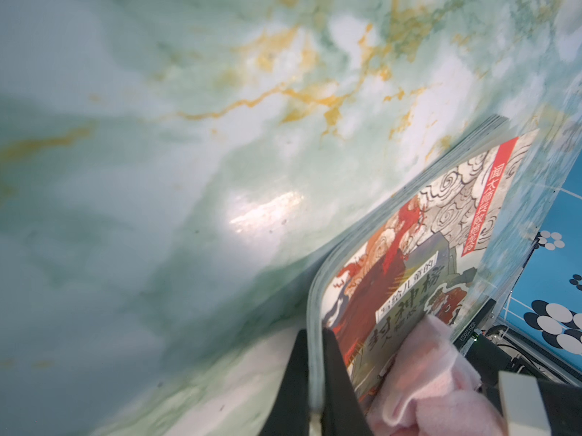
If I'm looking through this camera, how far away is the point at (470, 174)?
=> 12.4 centimetres or so.
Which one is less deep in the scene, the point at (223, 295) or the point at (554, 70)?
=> The point at (223, 295), it seems.
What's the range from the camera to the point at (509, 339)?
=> 62.4 centimetres or so.
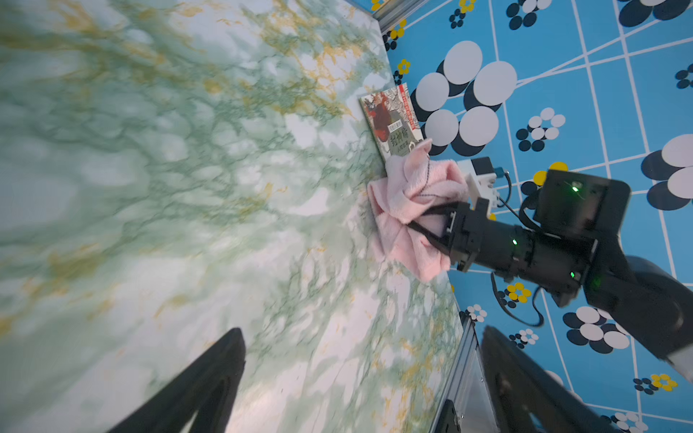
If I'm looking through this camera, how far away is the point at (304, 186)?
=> 28.7 centimetres or so.
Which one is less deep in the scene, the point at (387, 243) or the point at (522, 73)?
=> The point at (387, 243), it seems.
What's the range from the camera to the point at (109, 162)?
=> 16.2 centimetres or so.
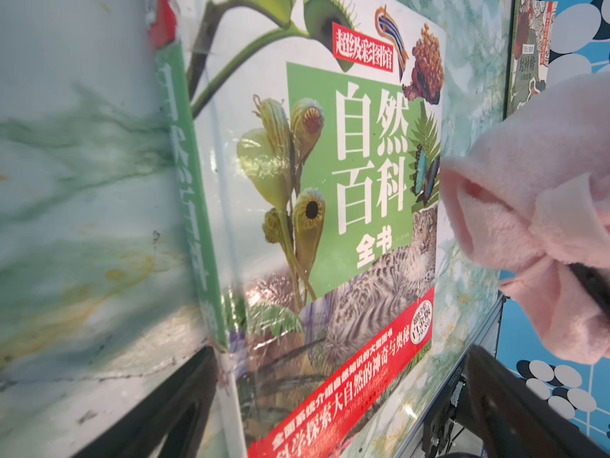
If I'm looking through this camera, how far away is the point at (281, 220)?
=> 11.2 centimetres or so.
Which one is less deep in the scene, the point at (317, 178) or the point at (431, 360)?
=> The point at (317, 178), it seems.
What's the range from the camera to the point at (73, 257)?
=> 9.3 centimetres or so.
